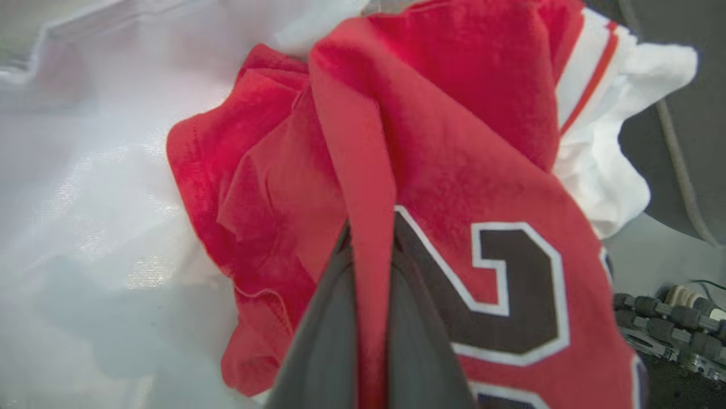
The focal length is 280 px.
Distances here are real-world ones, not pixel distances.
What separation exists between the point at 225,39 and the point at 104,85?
67 millimetres

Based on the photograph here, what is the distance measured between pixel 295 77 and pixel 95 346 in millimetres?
188

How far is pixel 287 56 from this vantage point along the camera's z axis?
7.06 inches

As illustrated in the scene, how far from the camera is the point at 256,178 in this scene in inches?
6.03

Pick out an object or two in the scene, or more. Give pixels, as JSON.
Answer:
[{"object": "red jersey", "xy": [454, 142]}]

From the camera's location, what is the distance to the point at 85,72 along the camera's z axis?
4.85 inches

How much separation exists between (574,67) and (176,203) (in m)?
0.214

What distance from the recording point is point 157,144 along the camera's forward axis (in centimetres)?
16.5

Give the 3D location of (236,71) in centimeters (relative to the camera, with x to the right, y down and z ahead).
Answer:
(-8.2, -8.0, 17.7)

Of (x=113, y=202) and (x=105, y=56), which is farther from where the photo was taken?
(x=113, y=202)

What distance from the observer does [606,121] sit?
12.6 cm

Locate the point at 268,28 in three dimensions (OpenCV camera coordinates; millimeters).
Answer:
(-58, -101, 165)

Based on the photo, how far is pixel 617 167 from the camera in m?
0.127

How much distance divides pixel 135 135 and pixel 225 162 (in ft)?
0.171

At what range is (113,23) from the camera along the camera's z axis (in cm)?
11.8

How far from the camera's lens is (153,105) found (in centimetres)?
15.8

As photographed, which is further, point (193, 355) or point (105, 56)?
point (193, 355)
